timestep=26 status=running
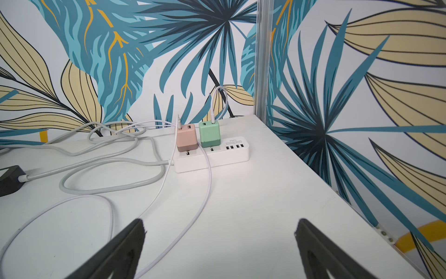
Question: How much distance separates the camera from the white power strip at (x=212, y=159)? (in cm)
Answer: 32.7 centimetres.

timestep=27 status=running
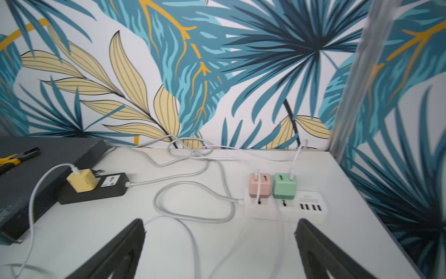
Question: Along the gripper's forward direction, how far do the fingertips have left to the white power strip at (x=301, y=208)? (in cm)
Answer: 15.8 centimetres.

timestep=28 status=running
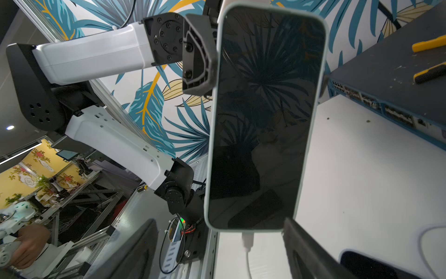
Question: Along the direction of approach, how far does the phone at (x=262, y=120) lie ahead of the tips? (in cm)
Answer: 3.6 centimetres.

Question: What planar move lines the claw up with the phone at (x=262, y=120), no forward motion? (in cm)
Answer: Right 2.8 centimetres, up 5.0 centimetres.

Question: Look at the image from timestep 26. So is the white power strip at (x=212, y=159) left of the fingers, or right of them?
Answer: Left.

